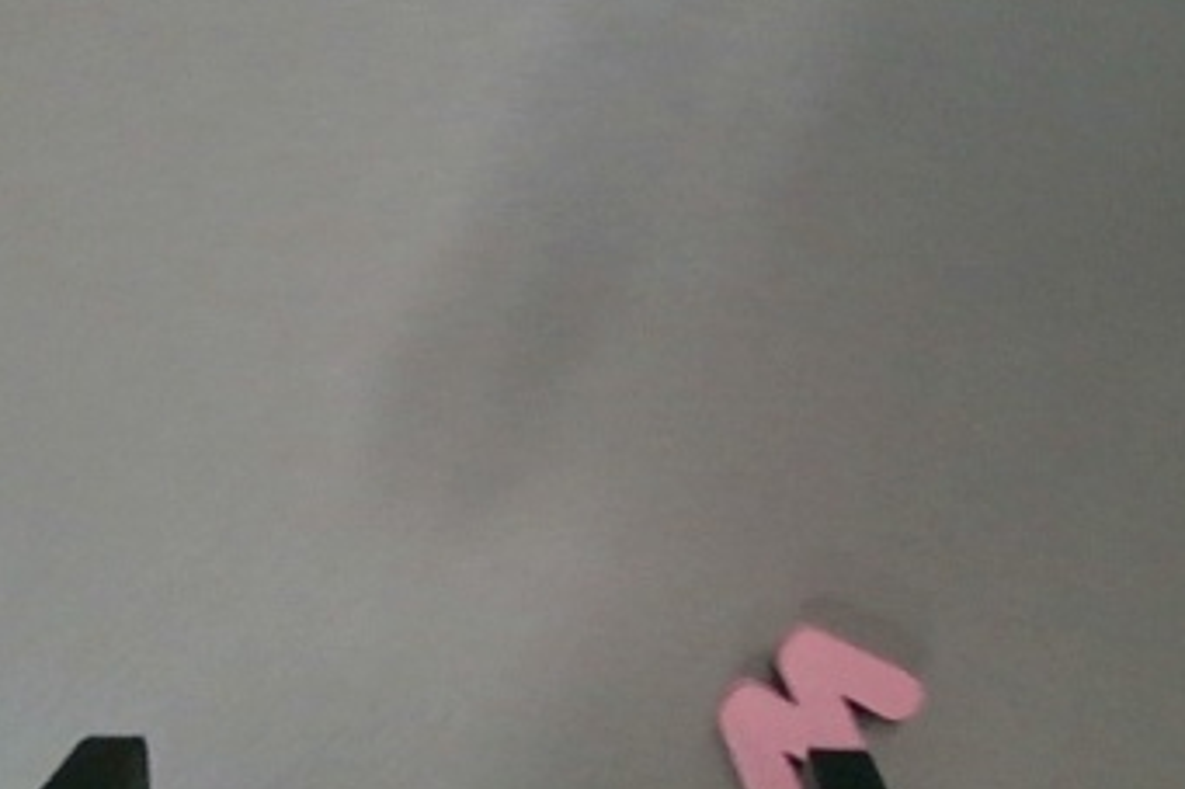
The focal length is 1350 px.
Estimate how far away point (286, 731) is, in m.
0.239
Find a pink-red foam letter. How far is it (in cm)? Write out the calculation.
Position in the image: (804, 717)
Endpoints: (738, 780), (875, 651)
Size in the image = √((875 − 738)² + (780 − 651)²) = 188 px
True size ≈ 3.3 cm
Depth = focal length × true size / size in the image = 1350 × 3.3 / 188 = 23.7 cm
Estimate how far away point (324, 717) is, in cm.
23.9
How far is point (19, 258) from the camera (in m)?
0.242
